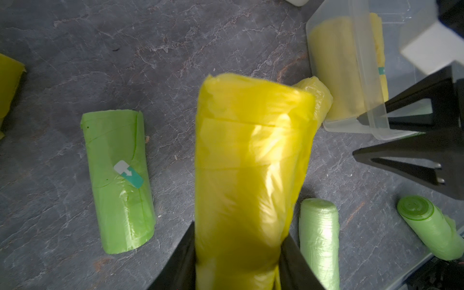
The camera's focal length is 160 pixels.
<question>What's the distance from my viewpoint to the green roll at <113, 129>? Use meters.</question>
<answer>0.15 meters.</answer>
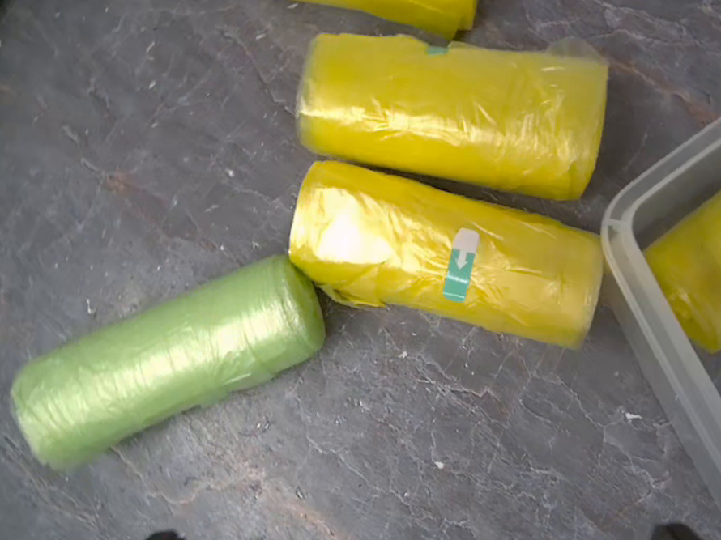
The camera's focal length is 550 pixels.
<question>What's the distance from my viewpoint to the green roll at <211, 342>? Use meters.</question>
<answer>0.24 meters.</answer>
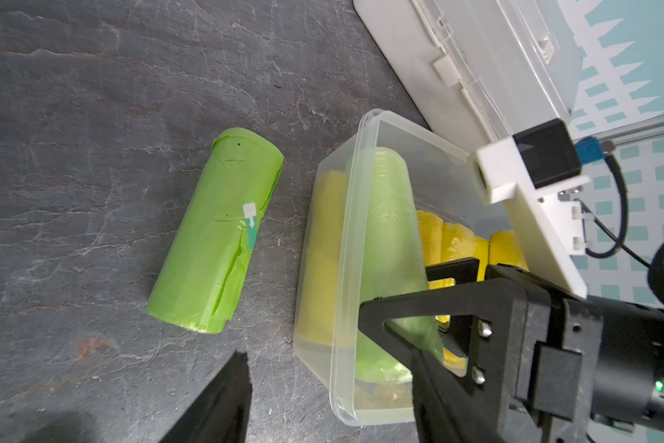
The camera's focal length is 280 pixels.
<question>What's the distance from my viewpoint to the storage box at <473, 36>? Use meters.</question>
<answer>0.28 meters.</answer>
